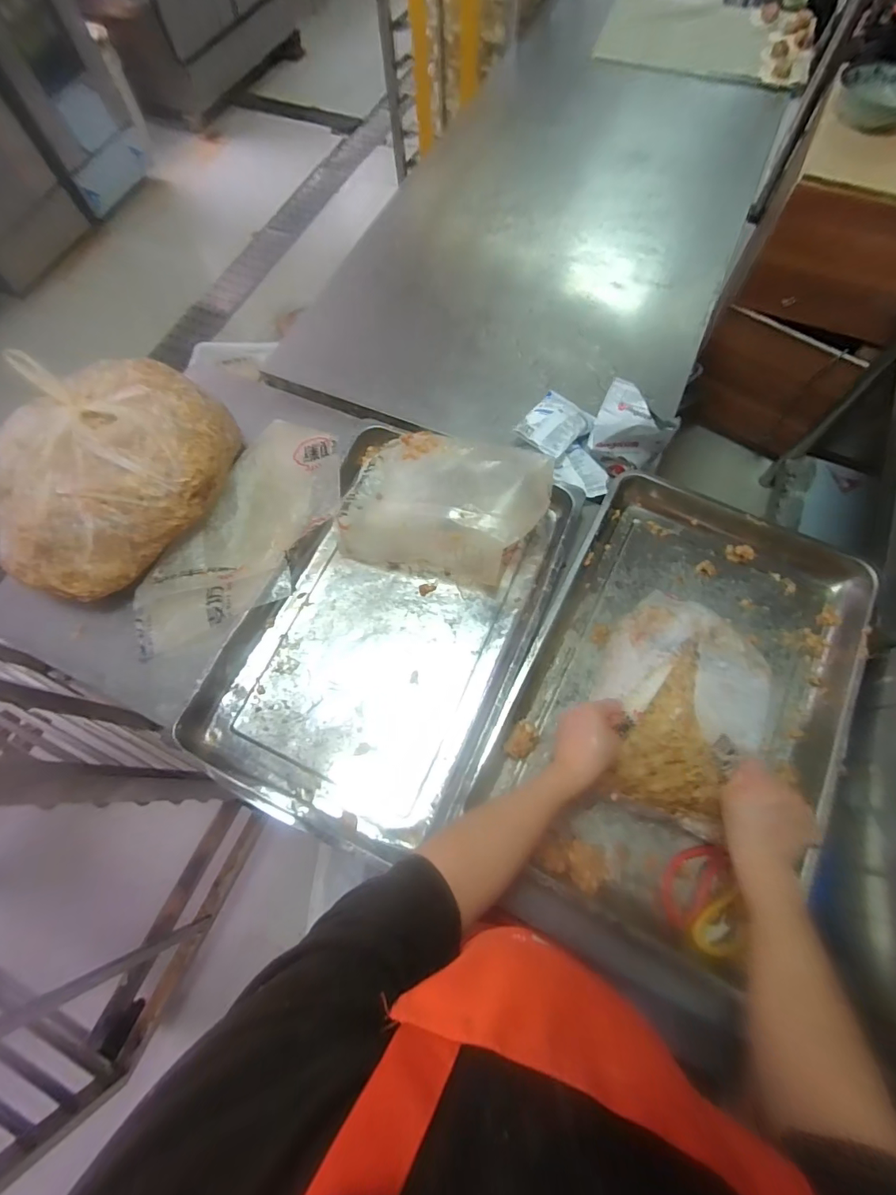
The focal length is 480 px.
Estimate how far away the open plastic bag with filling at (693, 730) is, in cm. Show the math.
Endpoints: (715, 612), (627, 802)
Physical size ≈ 26.4 cm
Size in pixels = sqrt((715 - 627)^2 + (802 - 612)^2) = 209 px
Depth = focal length * physical size / size in pixels = 480 * 26.4 / 209 = 60.6 cm
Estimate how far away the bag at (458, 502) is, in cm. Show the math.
Endpoints: (351, 485), (536, 527)
Physical size ≈ 28.8 cm
Size in pixels = sqrt((536 - 351)^2 + (527 - 485)^2) = 190 px
Depth = focal length * physical size / size in pixels = 480 * 28.8 / 190 = 72.8 cm
